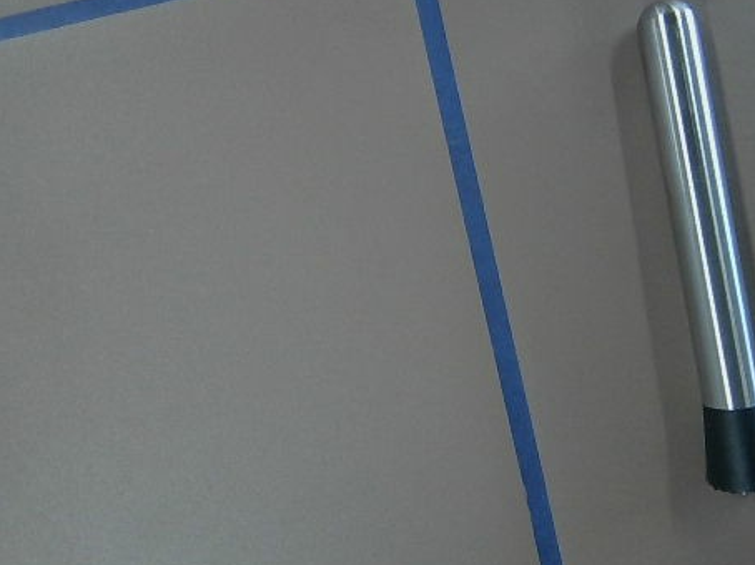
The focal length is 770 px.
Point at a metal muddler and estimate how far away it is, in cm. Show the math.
Position in the image: (745, 464)
Edges: (658, 3), (749, 490)
Span in pixels = sqrt((749 - 658)^2 + (490 - 3)^2) = 495 px
Real span: about 21.0 cm
Distance = focal length * real span / span in pixels = 770 * 21.0 / 495 = 32.7 cm
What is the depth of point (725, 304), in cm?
32.8
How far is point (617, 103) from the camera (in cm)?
34.2
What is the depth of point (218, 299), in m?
0.348
